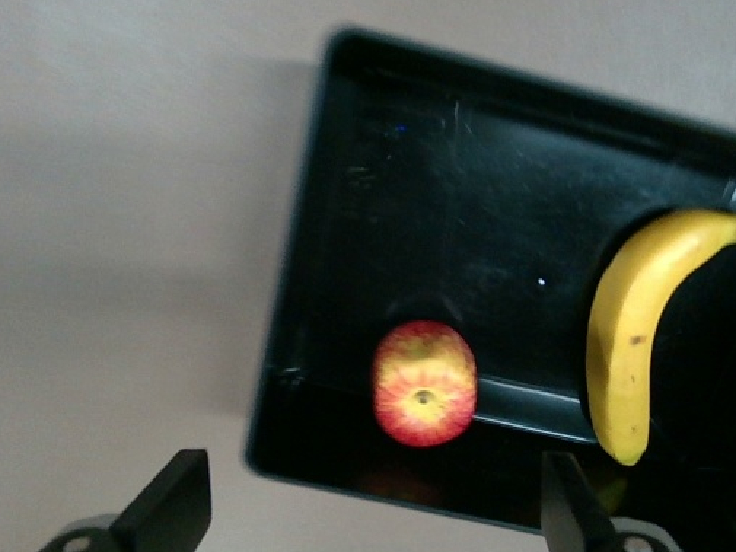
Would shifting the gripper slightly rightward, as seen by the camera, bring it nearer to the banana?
yes
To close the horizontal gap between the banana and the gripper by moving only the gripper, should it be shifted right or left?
right
